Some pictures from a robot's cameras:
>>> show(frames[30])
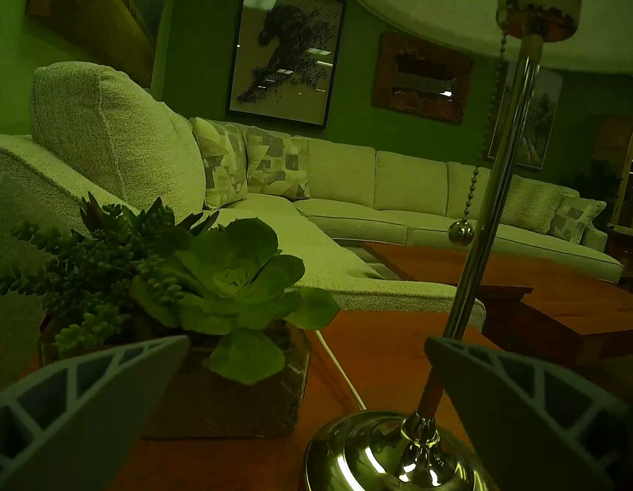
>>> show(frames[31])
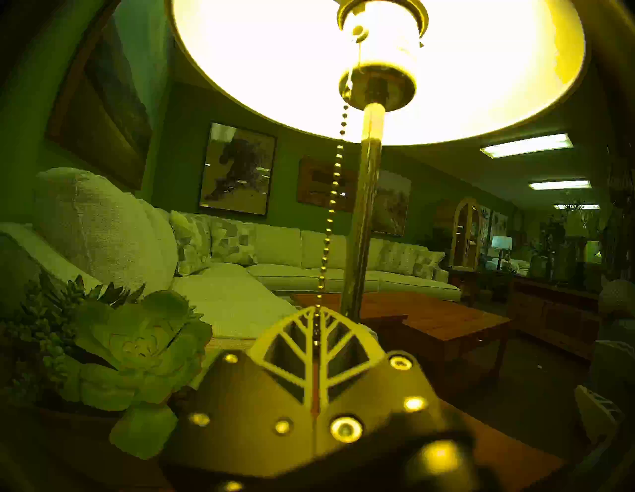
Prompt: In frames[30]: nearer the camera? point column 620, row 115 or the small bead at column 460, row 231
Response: small bead at column 460, row 231

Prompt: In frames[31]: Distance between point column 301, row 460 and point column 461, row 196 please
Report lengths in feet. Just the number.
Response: 16.6

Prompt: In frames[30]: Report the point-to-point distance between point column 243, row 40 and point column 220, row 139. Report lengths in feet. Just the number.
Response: 3.8

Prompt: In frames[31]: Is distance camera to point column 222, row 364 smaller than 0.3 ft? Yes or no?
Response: Yes.

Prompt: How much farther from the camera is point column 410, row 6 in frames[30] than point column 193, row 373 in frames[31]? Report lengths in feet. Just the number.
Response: 0.2

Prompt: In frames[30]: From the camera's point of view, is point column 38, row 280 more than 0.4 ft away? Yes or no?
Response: Yes.

